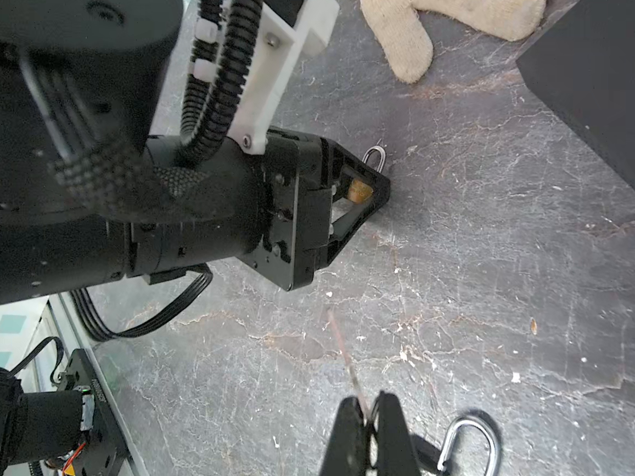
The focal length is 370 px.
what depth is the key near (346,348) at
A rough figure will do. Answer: 0.25 meters
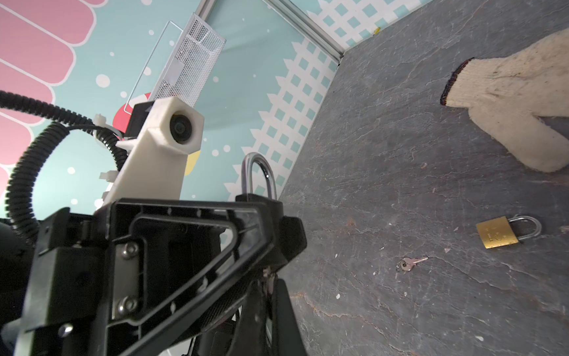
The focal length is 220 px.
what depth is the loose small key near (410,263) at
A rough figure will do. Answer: 0.29 meters
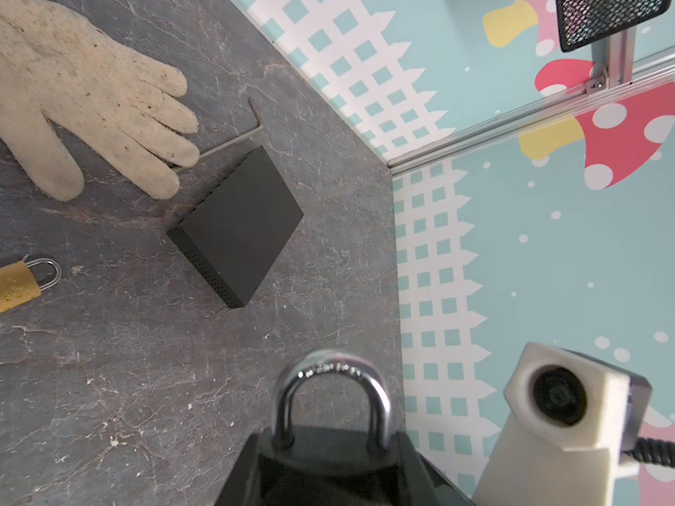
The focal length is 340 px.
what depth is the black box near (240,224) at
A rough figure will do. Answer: 0.36 meters
